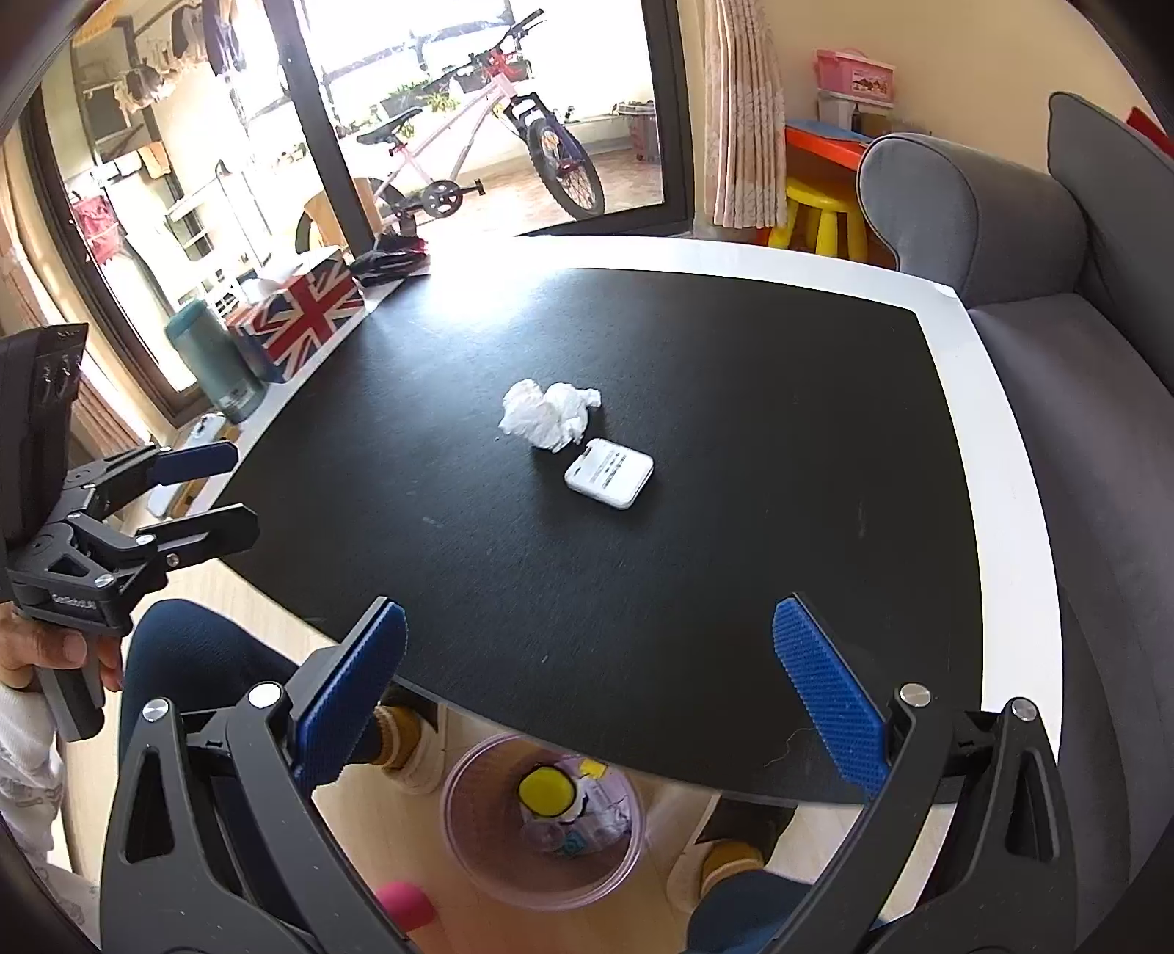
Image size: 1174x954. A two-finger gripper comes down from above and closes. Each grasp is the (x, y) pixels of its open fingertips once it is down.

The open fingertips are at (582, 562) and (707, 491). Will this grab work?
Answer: No

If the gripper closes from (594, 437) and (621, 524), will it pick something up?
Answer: No

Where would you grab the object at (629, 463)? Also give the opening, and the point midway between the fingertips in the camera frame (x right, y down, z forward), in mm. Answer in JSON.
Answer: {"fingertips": [[579, 518], [634, 438]], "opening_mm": 70, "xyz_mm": [14, 0, 289]}

